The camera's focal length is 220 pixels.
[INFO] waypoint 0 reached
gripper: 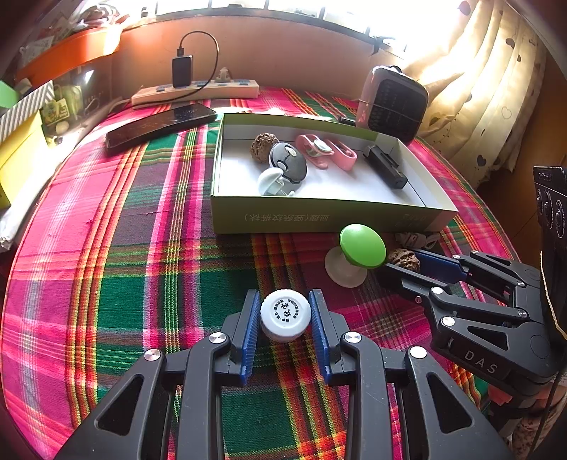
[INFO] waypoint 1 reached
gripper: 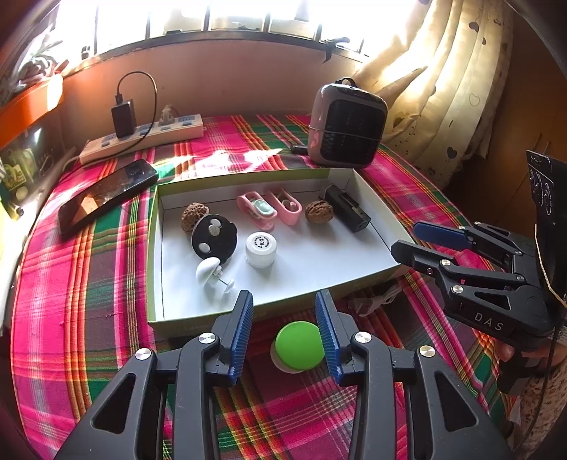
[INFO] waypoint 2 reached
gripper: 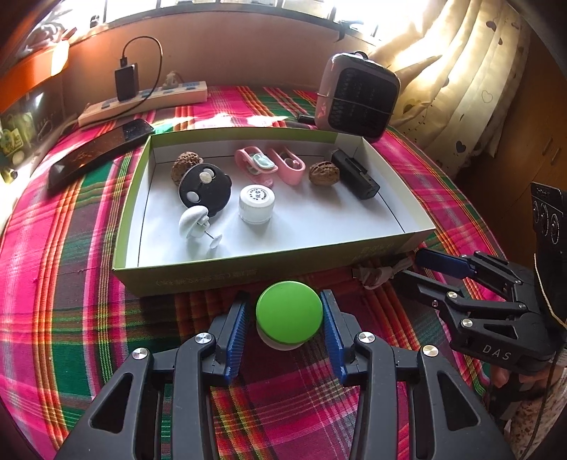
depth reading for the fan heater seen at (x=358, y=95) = 237 millimetres
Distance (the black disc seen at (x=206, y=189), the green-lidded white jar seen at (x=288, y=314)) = 111 millimetres
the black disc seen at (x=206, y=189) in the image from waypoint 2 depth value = 157 millimetres
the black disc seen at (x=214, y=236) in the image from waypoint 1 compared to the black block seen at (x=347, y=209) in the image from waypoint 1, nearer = the black disc
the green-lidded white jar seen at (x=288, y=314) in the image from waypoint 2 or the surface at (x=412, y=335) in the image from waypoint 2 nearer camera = the green-lidded white jar seen at (x=288, y=314) in the image from waypoint 2
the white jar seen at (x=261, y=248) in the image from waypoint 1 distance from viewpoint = 182 millimetres
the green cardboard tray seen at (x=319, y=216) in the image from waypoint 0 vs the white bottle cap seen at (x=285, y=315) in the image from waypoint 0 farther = the green cardboard tray
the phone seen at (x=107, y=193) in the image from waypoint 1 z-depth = 209 millimetres
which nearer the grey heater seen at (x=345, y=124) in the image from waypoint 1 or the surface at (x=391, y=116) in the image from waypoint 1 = the grey heater seen at (x=345, y=124) in the image from waypoint 1
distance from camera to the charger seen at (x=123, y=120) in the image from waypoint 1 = 266 millimetres
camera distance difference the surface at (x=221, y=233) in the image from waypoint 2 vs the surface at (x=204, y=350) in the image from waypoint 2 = 84 millimetres
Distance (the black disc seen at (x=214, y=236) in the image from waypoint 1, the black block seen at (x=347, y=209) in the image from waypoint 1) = 143 millimetres
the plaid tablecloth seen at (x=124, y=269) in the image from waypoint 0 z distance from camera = 121 millimetres
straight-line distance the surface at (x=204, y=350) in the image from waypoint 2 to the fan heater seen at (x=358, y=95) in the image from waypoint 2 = 319 millimetres
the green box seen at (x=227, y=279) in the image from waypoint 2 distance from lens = 123 millimetres
